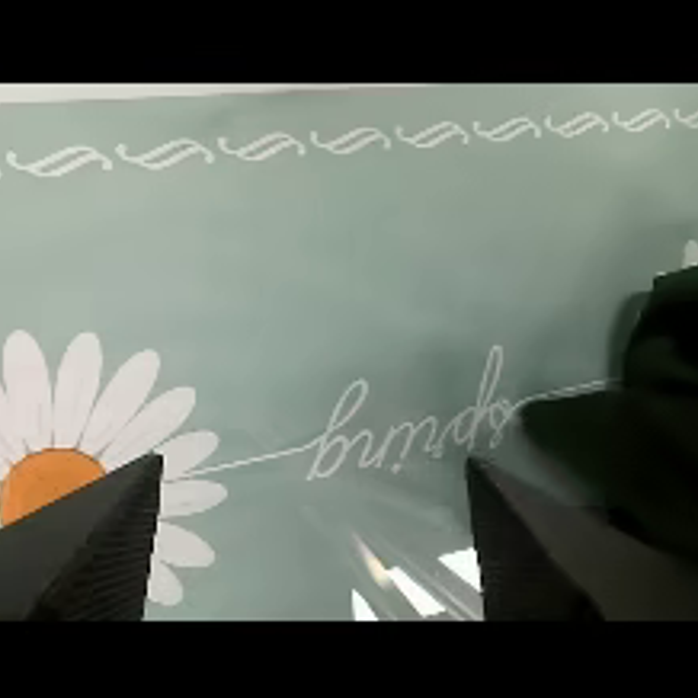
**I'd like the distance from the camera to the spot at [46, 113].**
24.7 centimeters

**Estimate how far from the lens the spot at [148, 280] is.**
26.8 centimeters

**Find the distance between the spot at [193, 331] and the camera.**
27.7 centimeters

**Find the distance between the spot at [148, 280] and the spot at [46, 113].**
6.3 centimeters

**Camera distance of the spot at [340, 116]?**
28.8 centimeters

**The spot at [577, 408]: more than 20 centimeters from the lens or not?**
yes

